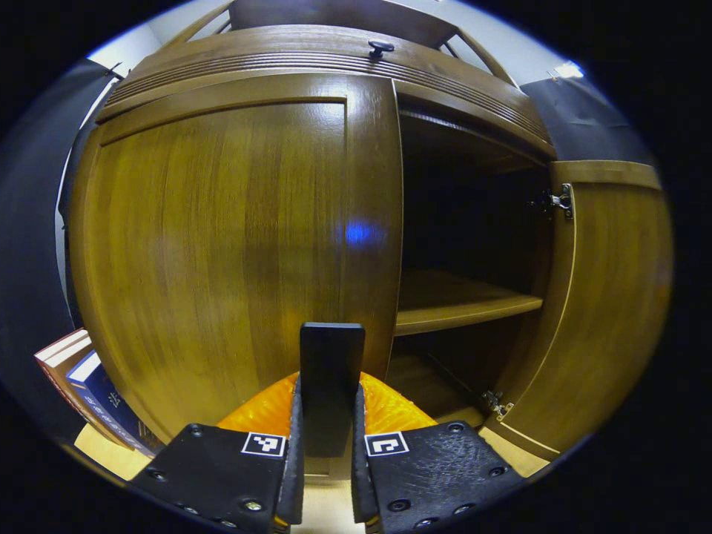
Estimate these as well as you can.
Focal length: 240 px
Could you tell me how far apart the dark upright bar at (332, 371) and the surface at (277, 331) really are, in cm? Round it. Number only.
5
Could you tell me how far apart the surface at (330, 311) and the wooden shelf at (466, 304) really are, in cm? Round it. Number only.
18
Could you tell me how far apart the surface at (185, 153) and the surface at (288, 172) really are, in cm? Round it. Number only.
7
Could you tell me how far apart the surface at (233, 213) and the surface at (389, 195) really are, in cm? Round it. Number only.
9
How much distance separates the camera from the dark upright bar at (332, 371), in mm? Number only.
109
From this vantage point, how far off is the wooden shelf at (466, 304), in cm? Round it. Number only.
25
